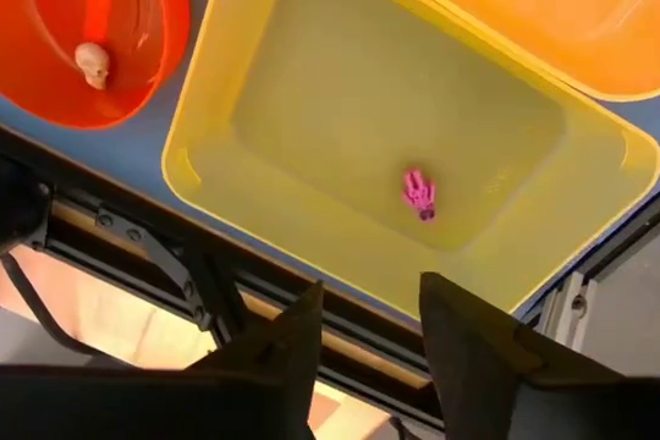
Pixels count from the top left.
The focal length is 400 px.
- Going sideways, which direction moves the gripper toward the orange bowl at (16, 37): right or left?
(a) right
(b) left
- (b)
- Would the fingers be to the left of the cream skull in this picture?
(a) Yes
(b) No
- (b)
